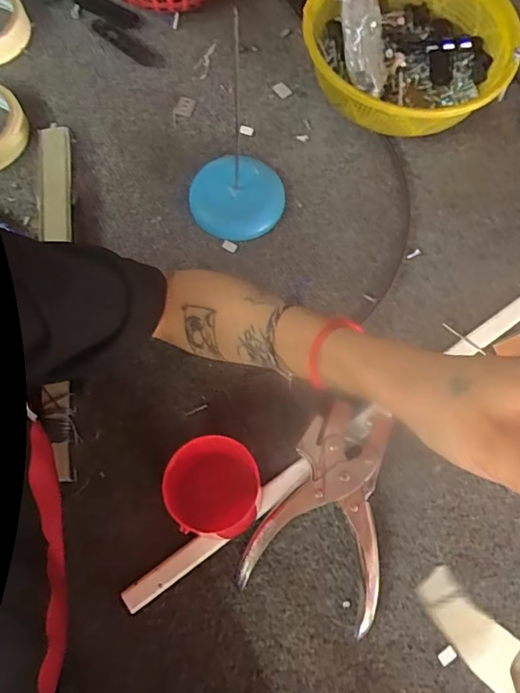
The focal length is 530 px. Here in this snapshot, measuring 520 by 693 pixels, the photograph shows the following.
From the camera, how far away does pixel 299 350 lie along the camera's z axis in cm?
29.7

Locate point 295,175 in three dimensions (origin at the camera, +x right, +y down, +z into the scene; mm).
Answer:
(33, -161, 498)

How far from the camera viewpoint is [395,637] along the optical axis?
380mm

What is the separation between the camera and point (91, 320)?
0.345 meters

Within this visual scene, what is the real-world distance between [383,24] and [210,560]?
0.525 metres

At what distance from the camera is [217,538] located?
391 mm

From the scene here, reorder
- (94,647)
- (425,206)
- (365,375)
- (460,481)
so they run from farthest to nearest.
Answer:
(425,206) → (460,481) → (94,647) → (365,375)

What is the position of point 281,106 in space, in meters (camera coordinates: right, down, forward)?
(0.021, -0.237, 0.522)

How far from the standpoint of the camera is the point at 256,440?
0.416m

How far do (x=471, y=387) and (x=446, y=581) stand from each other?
0.732 feet

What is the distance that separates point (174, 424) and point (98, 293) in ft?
0.422

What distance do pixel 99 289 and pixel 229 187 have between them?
0.182 metres

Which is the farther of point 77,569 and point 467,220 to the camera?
point 467,220

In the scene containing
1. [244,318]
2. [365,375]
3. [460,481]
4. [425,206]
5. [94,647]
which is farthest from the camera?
[425,206]

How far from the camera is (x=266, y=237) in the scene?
47.5 cm

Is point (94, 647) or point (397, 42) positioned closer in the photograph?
point (94, 647)

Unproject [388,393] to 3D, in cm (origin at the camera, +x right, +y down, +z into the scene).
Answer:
(5.7, 2.1, 23.3)

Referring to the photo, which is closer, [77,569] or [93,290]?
[93,290]

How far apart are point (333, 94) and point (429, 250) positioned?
17.0 cm

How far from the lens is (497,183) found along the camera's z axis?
1.672 feet

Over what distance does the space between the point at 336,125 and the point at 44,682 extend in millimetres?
500

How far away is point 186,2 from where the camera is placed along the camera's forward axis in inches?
20.19

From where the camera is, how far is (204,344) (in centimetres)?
36.5
